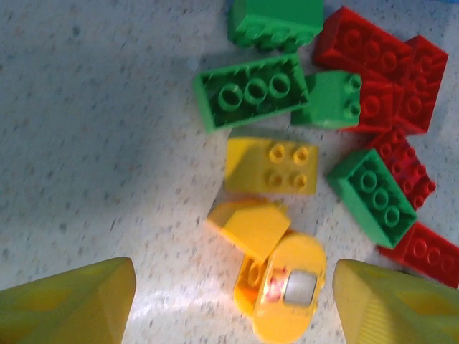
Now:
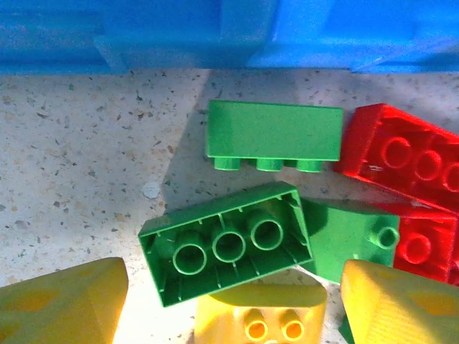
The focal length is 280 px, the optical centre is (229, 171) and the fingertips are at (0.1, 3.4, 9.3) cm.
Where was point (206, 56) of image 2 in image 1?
out of view
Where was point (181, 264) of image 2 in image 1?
[224, 101]
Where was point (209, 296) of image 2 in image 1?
[239, 137]
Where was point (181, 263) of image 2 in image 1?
[224, 100]
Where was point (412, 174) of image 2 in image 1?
[363, 55]
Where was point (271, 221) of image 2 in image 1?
[281, 77]
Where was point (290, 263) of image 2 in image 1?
[296, 104]
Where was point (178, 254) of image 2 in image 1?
[223, 92]
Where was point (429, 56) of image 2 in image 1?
out of view
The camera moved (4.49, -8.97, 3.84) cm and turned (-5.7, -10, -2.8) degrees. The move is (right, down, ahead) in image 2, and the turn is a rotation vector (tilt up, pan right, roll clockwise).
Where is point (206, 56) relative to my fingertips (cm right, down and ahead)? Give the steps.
Same point in image 1: out of view, so can't triangulate
Estimated depth ≈ 8.2 cm
Right of the camera = (x − centre x) × depth ÷ focal length = (206 − 229) × 8.2 ÷ 280 = -0.7 cm
Down from the camera = (y − centre y) × depth ÷ focal length = (56 − 171) × 8.2 ÷ 280 = -3.4 cm
Offset = (right, down, depth) − fingertips = (-0.7, -3.4, 8.2) − (0.1, 3.4, 9.3) = (-0.8, -6.8, -1.1) cm
Would closing now pinch that exact spot? no
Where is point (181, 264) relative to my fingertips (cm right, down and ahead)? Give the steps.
Same point in image 1: (224, 101)
Lens distortion: small
With the camera's turn undone = (224, 101) rotated by (5.7, 10, 2.8) degrees = (278, 70)
Parallax in y = 70 − 264 = -194 px
Pixels from centre = 70 − 171 = -101 px
Depth = (focal length × move down − pixels from centre × move ahead) ÷ parallax = (280 × (-8.97) − (-101) × 3.84) ÷ (-194) = (-2511.6 − (-387.84)) ÷ (-194) = -2123.76 ÷ (-194) = 10.9 cm
Right of the camera = (x − centre x) × depth ÷ focal length = (181 − 229) × 10.9 ÷ 280 = -1.9 cm
Down from the camera = (y − centre y) × depth ÷ focal length = (264 − 171) × 10.9 ÷ 280 = 3.6 cm
Offset = (right, down, depth) − fingertips = (-1.9, 3.6, 10.9) − (0.1, 3.4, 9.3) = (-2.0, 0.2, 1.6) cm
Would closing now pinch that exact spot? maybe
